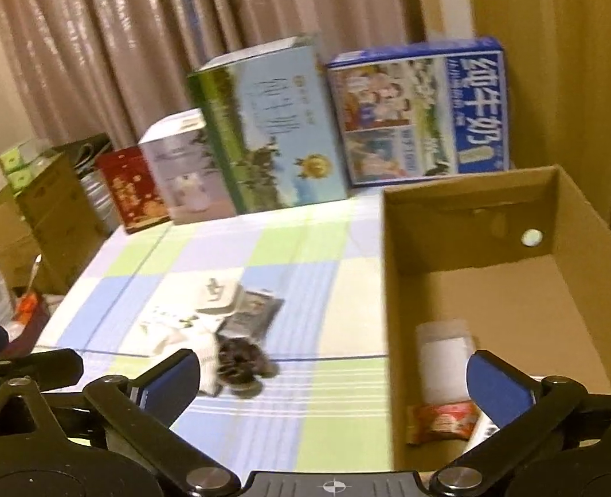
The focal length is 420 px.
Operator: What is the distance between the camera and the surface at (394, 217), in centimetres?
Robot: The surface at (394, 217) sits about 48.4cm away.
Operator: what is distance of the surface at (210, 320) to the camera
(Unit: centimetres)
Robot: About 52.4cm from the camera.
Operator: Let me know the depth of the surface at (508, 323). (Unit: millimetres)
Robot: 431mm or so.
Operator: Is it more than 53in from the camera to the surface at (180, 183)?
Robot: no
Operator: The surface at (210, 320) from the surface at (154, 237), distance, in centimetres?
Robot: My estimate is 33.3cm.
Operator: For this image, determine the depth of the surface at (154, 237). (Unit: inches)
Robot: The camera is 31.0in from the surface at (154, 237).
